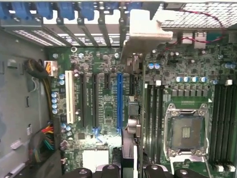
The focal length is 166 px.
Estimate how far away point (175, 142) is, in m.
0.286
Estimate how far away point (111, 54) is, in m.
0.268
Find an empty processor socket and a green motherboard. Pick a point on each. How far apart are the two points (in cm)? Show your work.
Empty processor socket: at (186, 134), depth ≈ 28.5 cm
Green motherboard: at (106, 117), depth ≈ 28.1 cm
Difference in the image plane ≈ 14.2 cm
Depth difference = 28.5 − 28.1 = 0.4 cm
Distance = √(difference in the image plane² + depth difference²) = √(14.2² + 0.4²) = 14.2 cm
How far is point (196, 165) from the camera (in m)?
0.294
